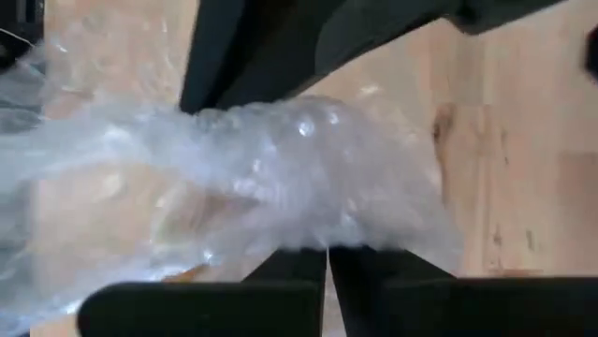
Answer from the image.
Find the distance between the spot at pixel (433, 65) and the spot at pixel (472, 124).
(A) 0.05 meters
(B) 0.18 meters
(C) 0.07 meters
(D) 0.12 meters
(A)
What's the distance from my viewpoint to the spot at pixel (125, 322)?
(A) 0.02 meters
(B) 0.05 meters
(C) 0.08 meters
(D) 0.03 meters
(D)
Estimate the camera's range to the spot at pixel (450, 59).
(A) 0.08 meters
(B) 0.34 meters
(C) 0.21 meters
(D) 0.13 meters
(C)
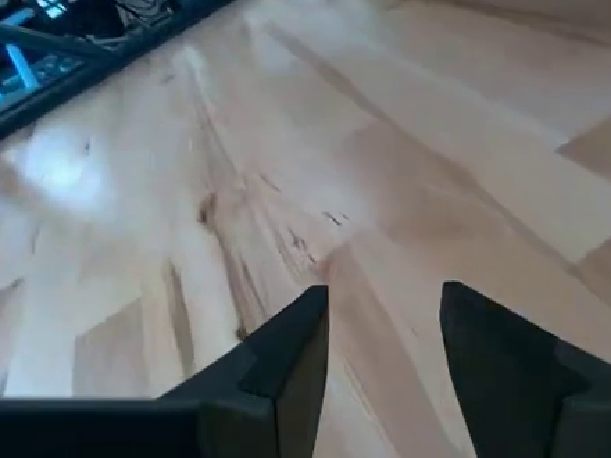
Find the distance between the spot at pixel (78, 204) and the spot at pixel (197, 45).
(A) 0.28 meters
(B) 0.56 meters
(A)
What's the distance from my viewpoint to the spot at pixel (118, 117)?
(A) 0.51 meters
(B) 1.01 meters
(C) 1.99 meters
(D) 3.94 meters
(A)
Estimate the camera's range to the spot at pixel (197, 45).
(A) 0.57 meters
(B) 0.94 meters
(A)
